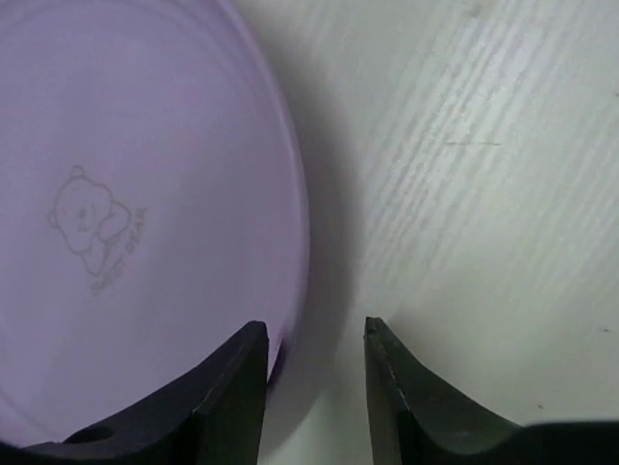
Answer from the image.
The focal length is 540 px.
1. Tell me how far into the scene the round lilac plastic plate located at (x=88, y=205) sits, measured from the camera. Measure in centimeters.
19.8cm
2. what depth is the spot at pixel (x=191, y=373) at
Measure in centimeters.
10.3cm
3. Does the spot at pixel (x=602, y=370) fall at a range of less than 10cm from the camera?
no
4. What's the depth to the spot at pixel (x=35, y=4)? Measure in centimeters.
19.6cm
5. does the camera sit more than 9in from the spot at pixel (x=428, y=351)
no
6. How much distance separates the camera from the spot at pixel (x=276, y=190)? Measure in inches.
6.5in
